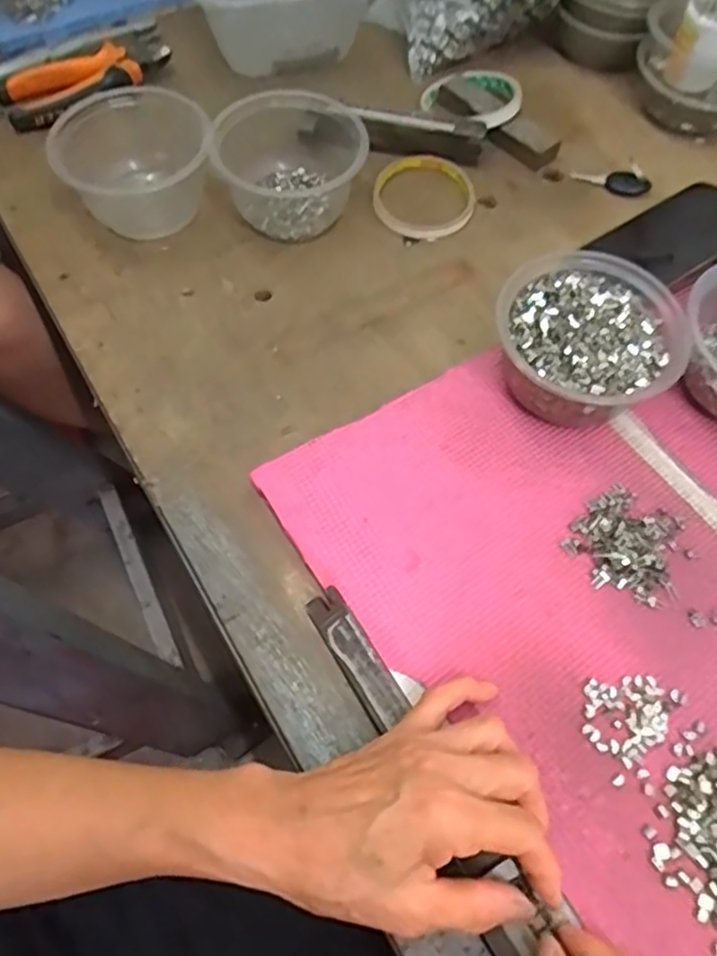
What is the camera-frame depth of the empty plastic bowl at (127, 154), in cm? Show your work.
Opposite edges: (45, 152), (207, 152)
Physical size across the line of sight ≈ 12.5 cm
Size in the image = 207 - 45 = 162 px
Focal length ≈ 690 px
Depth = focal length · physical size / size in the image = 690 · 12.5 / 162 = 53.2 cm
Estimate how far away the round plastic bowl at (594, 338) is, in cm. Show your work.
Opposite edges: (498, 338), (692, 339)
Physical size across the line of sight ≈ 12.6 cm
Size in the image = √((692 - 498)² + (339 - 338)²) = 194 px
Depth = focal length · physical size / size in the image = 690 · 12.6 / 194 = 44.8 cm
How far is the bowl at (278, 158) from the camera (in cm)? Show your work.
Opposite edges: (210, 153), (368, 153)
Physical size across the line of sight ≈ 12.4 cm
Size in the image = 368 - 210 = 158 px
Depth = focal length · physical size / size in the image = 690 · 12.4 / 158 = 54.2 cm
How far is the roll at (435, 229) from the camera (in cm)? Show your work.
Opposite edges: (372, 198), (475, 198)
Physical size across the line of sight ≈ 8.4 cm
Size in the image = 475 - 372 = 103 px
Depth = focal length · physical size / size in the image = 690 · 8.4 / 103 = 56.3 cm
